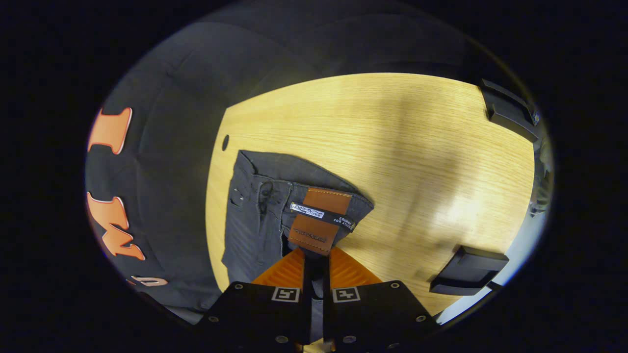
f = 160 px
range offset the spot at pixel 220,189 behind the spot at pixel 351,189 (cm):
25.6
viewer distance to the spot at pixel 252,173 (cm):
27.1
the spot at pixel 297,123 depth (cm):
24.0
